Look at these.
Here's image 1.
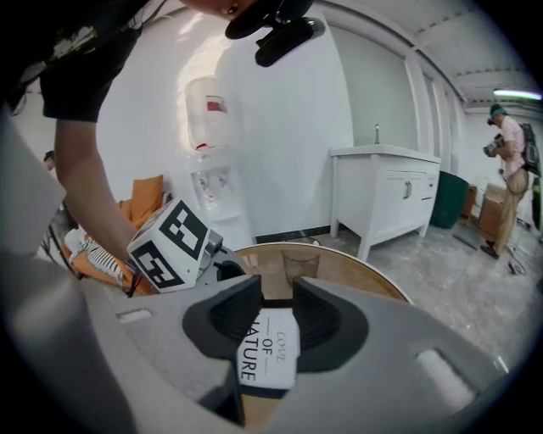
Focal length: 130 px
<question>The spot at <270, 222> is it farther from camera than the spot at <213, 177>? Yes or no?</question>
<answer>yes</answer>
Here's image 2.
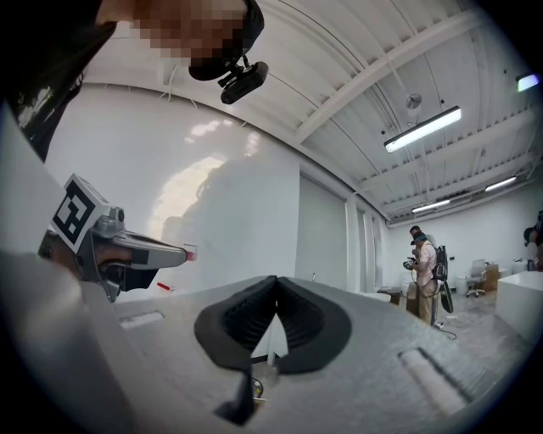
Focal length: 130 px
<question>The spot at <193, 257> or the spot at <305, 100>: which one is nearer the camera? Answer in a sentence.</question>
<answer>That's the spot at <193, 257>.</answer>
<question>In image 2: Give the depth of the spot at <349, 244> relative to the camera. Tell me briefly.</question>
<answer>Approximately 238.2 centimeters.</answer>
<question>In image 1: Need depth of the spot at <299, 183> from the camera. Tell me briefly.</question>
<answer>104.4 centimeters.</answer>
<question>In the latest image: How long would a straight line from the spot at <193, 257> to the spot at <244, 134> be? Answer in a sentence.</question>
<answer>That's roughly 149.6 centimeters.</answer>
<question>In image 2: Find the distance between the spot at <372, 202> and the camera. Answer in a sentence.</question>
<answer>Its depth is about 286.8 centimeters.</answer>
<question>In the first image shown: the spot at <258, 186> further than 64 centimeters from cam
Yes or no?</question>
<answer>yes</answer>
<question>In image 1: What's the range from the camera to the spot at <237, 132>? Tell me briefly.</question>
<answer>About 80.7 centimeters.</answer>
